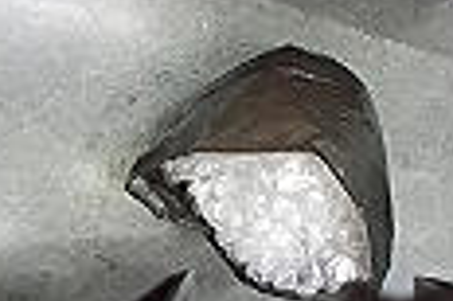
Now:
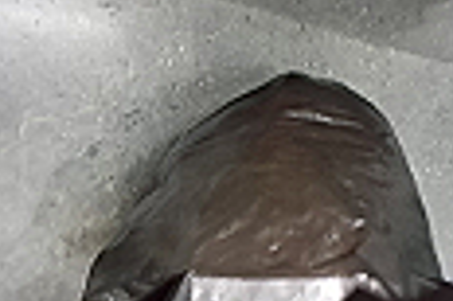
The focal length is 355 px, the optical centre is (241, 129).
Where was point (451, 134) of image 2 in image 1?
[444, 121]
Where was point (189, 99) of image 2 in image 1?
[208, 66]
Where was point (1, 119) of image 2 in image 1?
[69, 68]
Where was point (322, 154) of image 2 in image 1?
[300, 94]
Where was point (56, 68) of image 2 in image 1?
[109, 34]
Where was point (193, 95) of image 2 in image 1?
[211, 64]
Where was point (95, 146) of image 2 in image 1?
[134, 95]
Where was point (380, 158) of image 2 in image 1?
[347, 104]
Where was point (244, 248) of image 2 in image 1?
[237, 138]
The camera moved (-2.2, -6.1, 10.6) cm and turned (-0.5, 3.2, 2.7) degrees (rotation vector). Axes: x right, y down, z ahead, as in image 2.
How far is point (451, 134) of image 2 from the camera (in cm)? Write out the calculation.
Same point in image 1: (444, 121)
Lens distortion: small
Corrected for the turn = (444, 121) rotated by (0.5, -3.2, -2.7) degrees = (418, 109)
Shift in x = 418 − 451 = -33 px
Pixels from centre = 418 − 241 = 177 px
Depth = (focal length × move right − pixels from centre × move ahead) ÷ shift = (355 × (-2.2) − 177 × 10.6) ÷ (-33) = (-781 − 1876.2) ÷ (-33) = -2657.2 ÷ (-33) = 80.5 cm
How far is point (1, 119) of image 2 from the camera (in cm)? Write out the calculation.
Same point in image 1: (69, 68)
Lens distortion: small
Corrected for the turn = (69, 68) rotated by (0.5, -3.2, -2.7) degrees = (41, 72)
Shift in y = 72 − 119 = -47 px
Pixels from centre = 72 − 129 = -57 px
Depth = (focal length × move down − pixels from centre × move ahead) ÷ shift = (355 × (-6.1) − (-57) × 10.6) ÷ (-47) = (-2165.5 − (-604.2)) ÷ (-47) = -1561.3 ÷ (-47) = 33.2 cm
